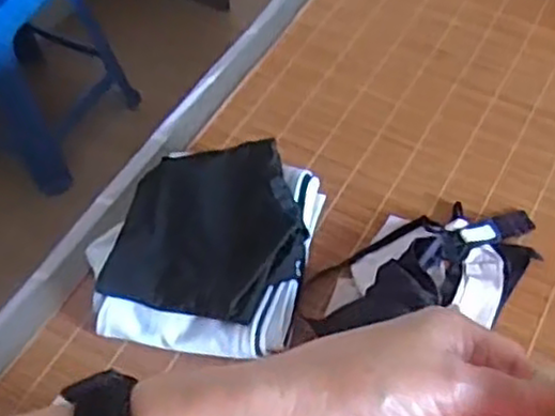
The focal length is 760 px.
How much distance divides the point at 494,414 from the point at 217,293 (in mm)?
611

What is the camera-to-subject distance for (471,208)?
0.980 m

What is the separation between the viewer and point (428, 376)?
10.77 inches

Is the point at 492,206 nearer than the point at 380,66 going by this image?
Yes

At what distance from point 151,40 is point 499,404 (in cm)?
193.3

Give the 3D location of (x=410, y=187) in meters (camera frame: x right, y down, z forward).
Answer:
(0.178, -0.027, 1.006)

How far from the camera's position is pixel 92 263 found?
3.030 feet

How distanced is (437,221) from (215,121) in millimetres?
350

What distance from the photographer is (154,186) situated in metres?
0.951

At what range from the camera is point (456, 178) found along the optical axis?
1.015m

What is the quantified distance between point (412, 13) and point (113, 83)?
909mm

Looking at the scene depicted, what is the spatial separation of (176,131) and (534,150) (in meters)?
0.505

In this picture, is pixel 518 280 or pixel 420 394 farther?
pixel 518 280

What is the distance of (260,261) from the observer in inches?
34.73

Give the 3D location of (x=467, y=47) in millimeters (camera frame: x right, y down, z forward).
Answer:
(301, -255, 1186)

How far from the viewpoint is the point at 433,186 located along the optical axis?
1006 millimetres

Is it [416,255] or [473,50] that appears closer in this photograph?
[416,255]

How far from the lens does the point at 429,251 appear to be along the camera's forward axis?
35.99 inches

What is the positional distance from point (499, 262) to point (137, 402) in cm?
72.9

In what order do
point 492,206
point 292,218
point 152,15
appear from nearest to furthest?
point 292,218 → point 492,206 → point 152,15

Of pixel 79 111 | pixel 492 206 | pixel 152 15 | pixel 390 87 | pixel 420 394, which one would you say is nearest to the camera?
pixel 420 394

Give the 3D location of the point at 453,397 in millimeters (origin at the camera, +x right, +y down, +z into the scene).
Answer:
(65, 70, 276)

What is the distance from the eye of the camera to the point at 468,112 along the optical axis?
3.597ft
